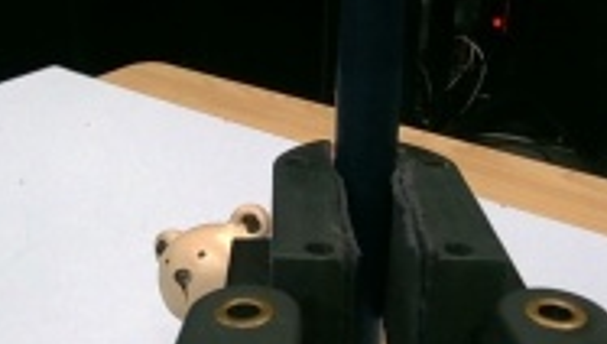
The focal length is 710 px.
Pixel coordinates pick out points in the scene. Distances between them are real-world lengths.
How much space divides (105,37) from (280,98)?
1020 mm

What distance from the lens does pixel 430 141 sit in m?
0.488

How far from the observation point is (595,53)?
164.2 centimetres

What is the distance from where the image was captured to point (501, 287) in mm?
74

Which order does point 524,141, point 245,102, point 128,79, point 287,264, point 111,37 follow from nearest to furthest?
point 287,264 → point 245,102 → point 128,79 → point 111,37 → point 524,141

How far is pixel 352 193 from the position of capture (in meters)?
0.096

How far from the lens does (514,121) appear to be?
78.87 inches

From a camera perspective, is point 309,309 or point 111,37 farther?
point 111,37

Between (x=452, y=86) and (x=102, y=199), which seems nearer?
(x=102, y=199)

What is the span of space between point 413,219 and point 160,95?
0.515 meters

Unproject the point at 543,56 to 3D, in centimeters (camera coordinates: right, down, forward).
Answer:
(62.5, -30.0, 184.1)

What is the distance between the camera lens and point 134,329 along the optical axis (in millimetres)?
292

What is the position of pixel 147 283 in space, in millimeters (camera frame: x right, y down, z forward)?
(-71, 51, 321)

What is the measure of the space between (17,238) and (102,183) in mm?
64

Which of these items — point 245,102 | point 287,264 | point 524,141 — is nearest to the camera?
point 287,264

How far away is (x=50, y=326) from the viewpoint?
295mm

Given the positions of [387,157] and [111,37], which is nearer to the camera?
[387,157]

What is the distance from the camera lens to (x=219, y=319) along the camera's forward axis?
0.220ft

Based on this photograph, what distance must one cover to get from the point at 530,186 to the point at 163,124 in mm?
242

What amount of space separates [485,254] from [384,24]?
1.28 inches

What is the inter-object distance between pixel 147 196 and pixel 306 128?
5.72 inches

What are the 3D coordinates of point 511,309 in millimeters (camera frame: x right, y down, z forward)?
(20, 13, 69)

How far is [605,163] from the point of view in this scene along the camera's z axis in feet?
5.511
